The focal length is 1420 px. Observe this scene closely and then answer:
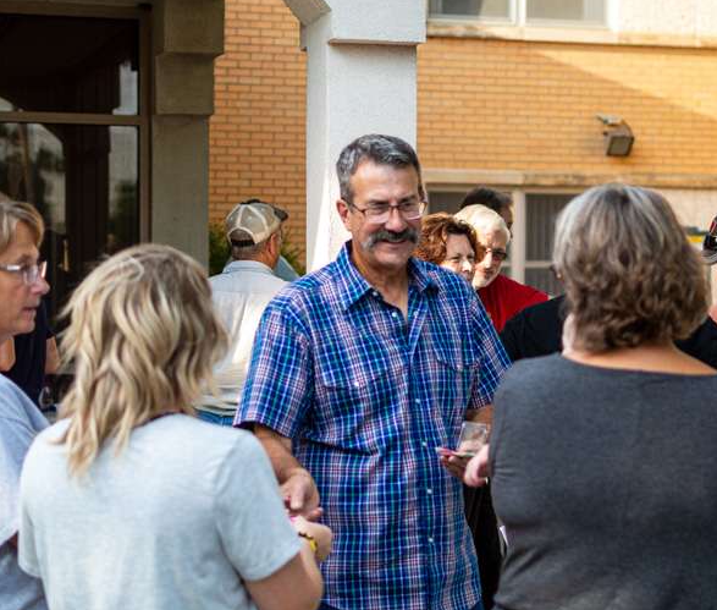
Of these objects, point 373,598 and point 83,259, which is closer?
point 373,598

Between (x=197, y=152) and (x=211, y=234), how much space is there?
1.81 metres

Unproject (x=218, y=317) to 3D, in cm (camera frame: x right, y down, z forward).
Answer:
(-24, 2, 246)

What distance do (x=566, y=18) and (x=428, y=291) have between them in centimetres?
1241

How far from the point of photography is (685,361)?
99.3 inches

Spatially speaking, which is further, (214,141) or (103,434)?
(214,141)

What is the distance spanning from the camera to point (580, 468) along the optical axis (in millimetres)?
2421

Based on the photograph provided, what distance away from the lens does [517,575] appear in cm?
257

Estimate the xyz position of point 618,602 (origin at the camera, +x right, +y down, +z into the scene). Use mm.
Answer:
(449, 512, 2439)

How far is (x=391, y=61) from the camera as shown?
623 centimetres

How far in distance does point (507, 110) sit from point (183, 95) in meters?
5.25

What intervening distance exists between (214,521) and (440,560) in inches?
50.1

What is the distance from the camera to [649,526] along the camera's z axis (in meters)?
2.41

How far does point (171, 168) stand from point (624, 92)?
6.21m

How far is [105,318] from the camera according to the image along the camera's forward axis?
234cm

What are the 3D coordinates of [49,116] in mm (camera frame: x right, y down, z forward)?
(-2458, -1496, 11273)

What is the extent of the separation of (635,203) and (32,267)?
4.04 feet

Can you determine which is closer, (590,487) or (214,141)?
(590,487)

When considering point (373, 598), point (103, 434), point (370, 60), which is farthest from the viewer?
point (370, 60)

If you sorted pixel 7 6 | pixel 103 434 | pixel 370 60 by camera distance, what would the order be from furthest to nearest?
pixel 7 6 > pixel 370 60 > pixel 103 434

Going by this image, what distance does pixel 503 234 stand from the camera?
5.90m

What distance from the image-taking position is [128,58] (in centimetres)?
1117

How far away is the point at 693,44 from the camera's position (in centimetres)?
1534
